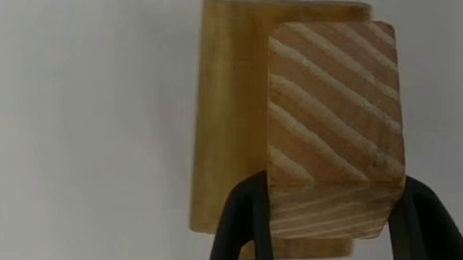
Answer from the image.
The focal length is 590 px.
Question: How much jaw opening does the block at (334, 99) require? Roughly is fine.
Answer: 24 millimeters or so.

Question: The length of the block at (334, 99) is what? Roughly is fine.
Answer: My estimate is 43 millimeters.

Question: Say the depth of the block at (334, 99). Roughly is fine.
Answer: Roughly 107 millimeters.

